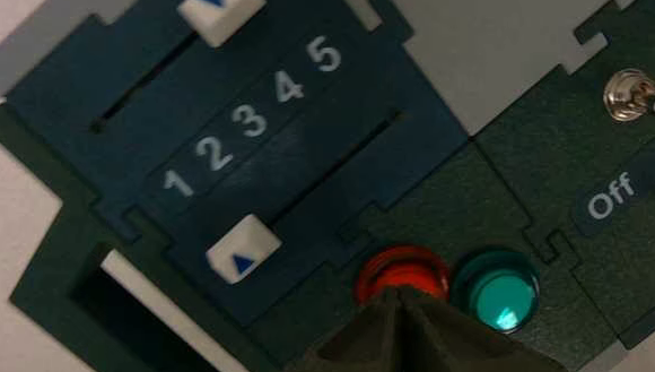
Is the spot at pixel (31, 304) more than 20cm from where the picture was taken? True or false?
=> False
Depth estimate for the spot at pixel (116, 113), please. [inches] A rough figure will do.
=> 6in
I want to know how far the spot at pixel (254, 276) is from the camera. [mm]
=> 162mm
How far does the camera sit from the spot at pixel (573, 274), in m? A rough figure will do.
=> 0.17m
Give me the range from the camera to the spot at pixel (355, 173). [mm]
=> 157mm
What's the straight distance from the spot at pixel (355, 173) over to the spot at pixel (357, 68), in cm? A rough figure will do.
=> 3cm
